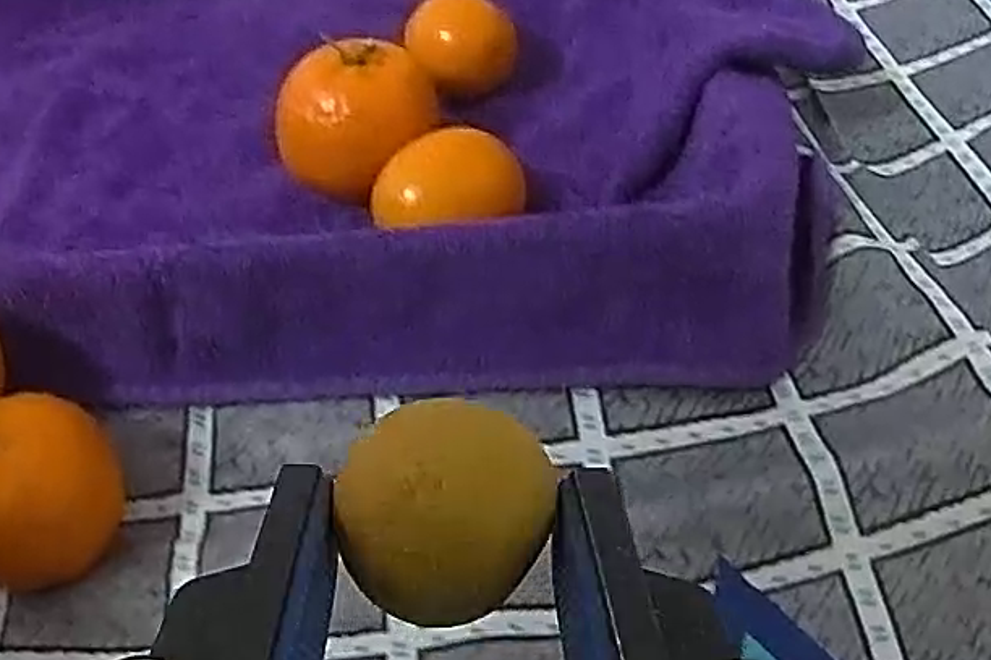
> Which lies at the greater depth: the object @ <136, 99> or the smaller yellow-orange fruit @ <447, 520>?
object @ <136, 99>
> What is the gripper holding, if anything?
It is holding a round, dull yellow-brown object that looks like a fruit.
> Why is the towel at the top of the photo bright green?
The towel isn't green; it's purple.
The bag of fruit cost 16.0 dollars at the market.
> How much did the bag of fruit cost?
The bag of fruit cost 16.0 dollars.
> What distance separates the object @ <136, 99> from the smaller yellow-orange fruit @ <447, 520>, in centimetres?
24.3
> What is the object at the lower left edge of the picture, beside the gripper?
An orange citrus fruit
> Judging by the image, how wide do you think the smaller yellow-orange fruit @ <447, 520> is, in centimetres?
2.6
